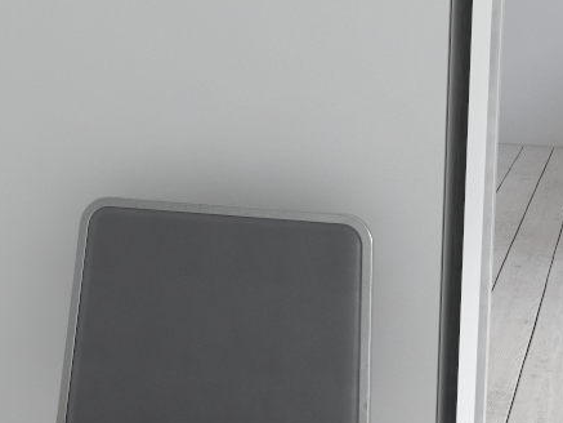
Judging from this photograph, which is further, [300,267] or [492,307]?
[492,307]

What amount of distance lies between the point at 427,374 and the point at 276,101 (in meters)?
0.46

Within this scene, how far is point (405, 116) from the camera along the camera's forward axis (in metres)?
1.59

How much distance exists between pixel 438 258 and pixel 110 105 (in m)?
0.53

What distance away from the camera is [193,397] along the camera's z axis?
159cm

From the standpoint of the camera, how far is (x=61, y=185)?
5.84 feet

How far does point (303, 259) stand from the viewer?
5.08 feet

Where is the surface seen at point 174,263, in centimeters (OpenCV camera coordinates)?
(-15, 7, 160)

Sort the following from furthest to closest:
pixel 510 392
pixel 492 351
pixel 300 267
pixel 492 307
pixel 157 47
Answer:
pixel 492 307 > pixel 492 351 > pixel 510 392 > pixel 157 47 > pixel 300 267

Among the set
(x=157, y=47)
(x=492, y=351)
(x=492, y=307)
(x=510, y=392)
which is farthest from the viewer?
(x=492, y=307)

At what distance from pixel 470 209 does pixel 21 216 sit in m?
0.69

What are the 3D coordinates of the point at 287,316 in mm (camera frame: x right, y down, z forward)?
(9, 142, 1554)

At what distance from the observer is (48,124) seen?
5.78 feet

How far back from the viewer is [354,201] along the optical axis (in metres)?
1.64

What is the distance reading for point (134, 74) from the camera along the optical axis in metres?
1.70

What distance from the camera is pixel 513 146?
648 cm

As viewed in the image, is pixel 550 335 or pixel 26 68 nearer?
pixel 26 68

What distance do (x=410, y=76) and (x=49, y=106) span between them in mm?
549

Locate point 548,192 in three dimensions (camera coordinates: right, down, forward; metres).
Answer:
(1.26, -0.09, 5.30)

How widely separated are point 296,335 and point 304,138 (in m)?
0.29

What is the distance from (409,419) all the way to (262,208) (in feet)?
1.32

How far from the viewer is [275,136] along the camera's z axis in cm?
166

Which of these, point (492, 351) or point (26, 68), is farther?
point (492, 351)
